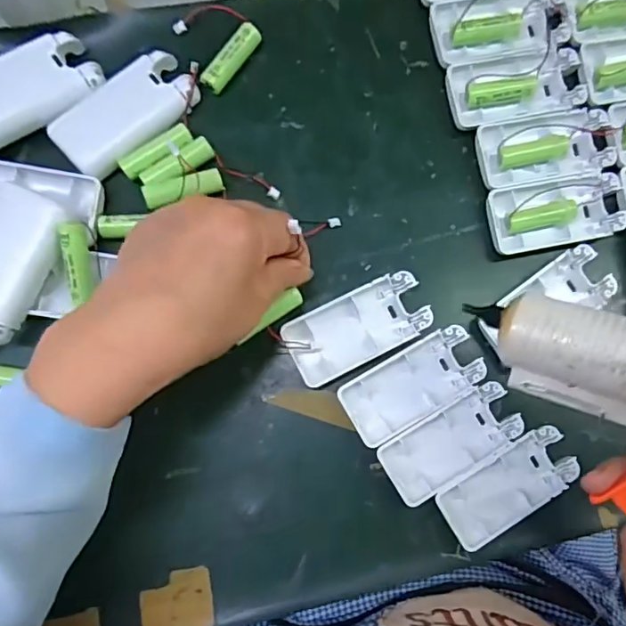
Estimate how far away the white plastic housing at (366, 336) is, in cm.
34.2
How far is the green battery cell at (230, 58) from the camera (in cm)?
34.5
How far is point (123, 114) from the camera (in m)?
0.329
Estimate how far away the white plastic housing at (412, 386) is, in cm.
34.3
